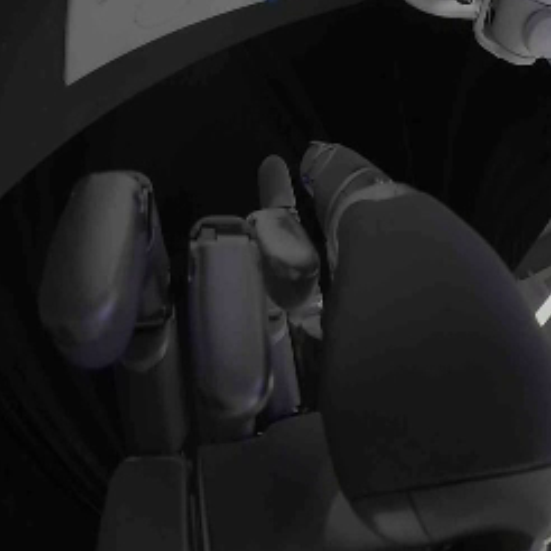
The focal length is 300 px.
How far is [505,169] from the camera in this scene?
2.920ft

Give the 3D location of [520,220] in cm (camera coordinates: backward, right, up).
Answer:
(-99.4, 104.0, 16.8)

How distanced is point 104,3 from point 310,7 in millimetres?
457

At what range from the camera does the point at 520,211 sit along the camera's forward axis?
0.970m

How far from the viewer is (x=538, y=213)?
0.963 m

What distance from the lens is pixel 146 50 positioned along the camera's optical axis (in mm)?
270

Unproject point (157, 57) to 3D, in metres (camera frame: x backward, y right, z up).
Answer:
(-0.301, -0.144, 0.190)

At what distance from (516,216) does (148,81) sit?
52.70 inches

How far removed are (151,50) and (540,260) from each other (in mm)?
3078

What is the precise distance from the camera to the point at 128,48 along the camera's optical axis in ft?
0.792

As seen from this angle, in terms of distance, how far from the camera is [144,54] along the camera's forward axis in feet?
0.903

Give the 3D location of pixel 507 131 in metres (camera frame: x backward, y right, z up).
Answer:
(-0.816, 0.826, 0.413)

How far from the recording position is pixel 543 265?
1.992m

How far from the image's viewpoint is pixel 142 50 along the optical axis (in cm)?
26.3

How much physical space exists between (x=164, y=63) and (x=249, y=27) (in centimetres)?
14.8

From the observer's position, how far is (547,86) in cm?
69.0
